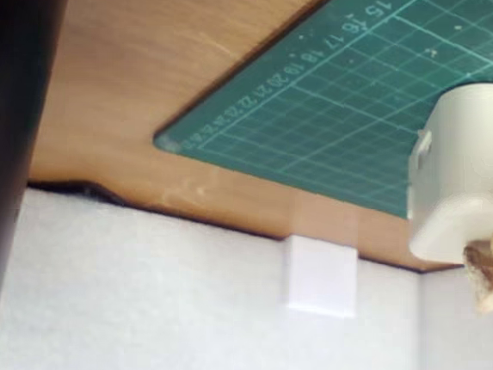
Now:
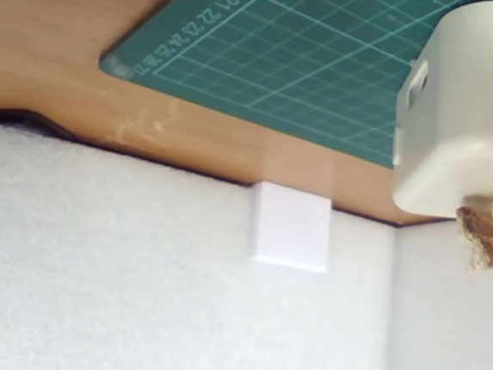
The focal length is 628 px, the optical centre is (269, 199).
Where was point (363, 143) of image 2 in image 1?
[381, 198]
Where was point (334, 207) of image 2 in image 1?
[360, 257]
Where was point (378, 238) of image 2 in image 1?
[403, 285]
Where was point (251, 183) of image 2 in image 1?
[283, 237]
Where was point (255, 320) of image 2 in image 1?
[291, 365]
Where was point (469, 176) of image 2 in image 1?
[470, 227]
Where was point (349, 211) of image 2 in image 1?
[375, 260]
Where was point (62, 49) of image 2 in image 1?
[122, 131]
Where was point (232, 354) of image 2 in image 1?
out of view
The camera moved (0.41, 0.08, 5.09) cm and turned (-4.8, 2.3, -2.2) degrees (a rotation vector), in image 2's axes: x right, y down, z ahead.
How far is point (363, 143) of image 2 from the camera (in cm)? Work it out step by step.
Match in image 1: (381, 198)
Lens distortion: small
Without the rotation = (381, 198) rotated by (4.8, -2.3, 2.2) degrees = (356, 149)
Shift in x = 356 - 363 = -7 px, too small to triangulate
Estimated depth ≈ 41.0 cm
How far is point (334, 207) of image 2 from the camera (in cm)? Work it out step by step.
Match in image 1: (360, 257)
Lens distortion: small
Without the rotation = (360, 257) rotated by (4.8, -2.3, 2.2) degrees = (333, 207)
Shift in x = 333 - 334 = -1 px, too small to triangulate
Estimated depth ≈ 58.9 cm
